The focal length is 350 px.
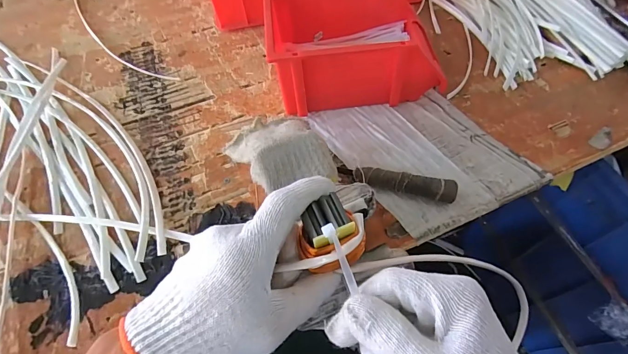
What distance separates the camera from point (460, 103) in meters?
0.541

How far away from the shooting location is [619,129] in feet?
1.642

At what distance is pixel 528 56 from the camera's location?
1.861 feet

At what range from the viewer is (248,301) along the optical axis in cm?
22.4

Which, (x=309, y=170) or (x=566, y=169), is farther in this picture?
(x=566, y=169)

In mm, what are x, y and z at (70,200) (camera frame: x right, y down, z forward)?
(-309, 30, 476)

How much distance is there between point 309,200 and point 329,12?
1.372 feet

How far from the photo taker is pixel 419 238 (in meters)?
0.428

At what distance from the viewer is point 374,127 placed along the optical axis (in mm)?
518

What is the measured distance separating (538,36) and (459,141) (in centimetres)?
28.0

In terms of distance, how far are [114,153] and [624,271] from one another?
34.57 inches

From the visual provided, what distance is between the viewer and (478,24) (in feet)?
2.006

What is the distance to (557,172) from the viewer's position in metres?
0.466

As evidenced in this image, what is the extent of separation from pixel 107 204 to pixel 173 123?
5.78 inches

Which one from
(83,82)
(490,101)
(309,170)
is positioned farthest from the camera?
(83,82)

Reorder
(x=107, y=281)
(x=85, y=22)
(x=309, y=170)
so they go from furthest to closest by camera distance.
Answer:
(x=85, y=22) → (x=107, y=281) → (x=309, y=170)

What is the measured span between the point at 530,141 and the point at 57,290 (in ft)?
2.086

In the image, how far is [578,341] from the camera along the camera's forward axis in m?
0.797

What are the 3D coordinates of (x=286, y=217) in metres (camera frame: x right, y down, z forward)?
(-0.017, 0.026, 0.236)

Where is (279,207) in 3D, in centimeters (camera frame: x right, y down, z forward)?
(-2.2, 2.0, 23.5)

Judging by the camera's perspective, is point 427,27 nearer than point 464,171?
No

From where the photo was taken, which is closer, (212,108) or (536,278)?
(212,108)

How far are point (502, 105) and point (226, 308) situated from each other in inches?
19.76
